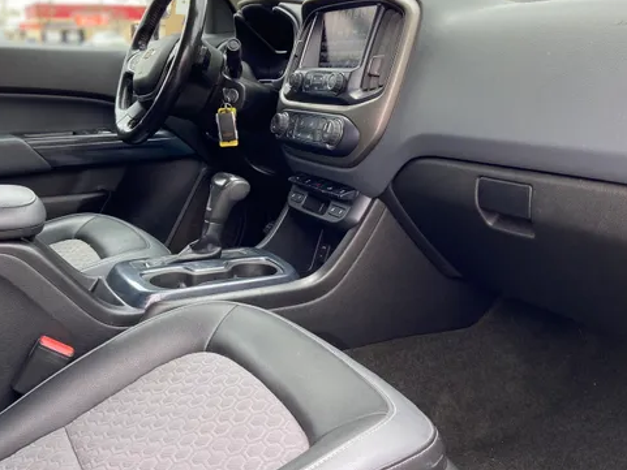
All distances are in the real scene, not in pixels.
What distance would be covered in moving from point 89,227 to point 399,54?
3.19 ft

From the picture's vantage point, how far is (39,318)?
56.4 inches

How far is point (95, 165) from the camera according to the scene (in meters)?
2.48

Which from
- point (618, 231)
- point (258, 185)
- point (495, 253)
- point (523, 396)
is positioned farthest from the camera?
point (258, 185)

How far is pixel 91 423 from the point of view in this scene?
1.09 metres

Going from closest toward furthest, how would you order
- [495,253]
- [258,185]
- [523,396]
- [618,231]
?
[618,231] < [495,253] < [523,396] < [258,185]

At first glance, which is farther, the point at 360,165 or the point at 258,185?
the point at 258,185

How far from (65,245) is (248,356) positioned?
3.35ft

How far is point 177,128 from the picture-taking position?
2.50 meters

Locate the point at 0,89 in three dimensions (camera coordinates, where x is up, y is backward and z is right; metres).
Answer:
(0.43, -2.36, -0.92)

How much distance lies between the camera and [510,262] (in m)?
1.52

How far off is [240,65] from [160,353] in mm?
1016

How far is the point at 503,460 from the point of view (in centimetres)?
177

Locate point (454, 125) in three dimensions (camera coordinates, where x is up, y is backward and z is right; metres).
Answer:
(0.19, -1.44, 0.25)

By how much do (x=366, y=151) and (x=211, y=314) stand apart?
0.56m

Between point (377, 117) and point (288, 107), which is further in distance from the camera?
point (288, 107)

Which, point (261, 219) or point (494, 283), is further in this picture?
point (261, 219)

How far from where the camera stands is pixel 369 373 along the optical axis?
1061 mm

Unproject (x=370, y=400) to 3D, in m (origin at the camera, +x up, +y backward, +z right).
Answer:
(-0.20, -0.97, 0.07)

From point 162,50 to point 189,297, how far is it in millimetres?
603

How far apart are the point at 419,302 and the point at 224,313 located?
2.34 feet

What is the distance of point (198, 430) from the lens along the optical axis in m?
1.01

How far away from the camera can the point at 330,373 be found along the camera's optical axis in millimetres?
1047
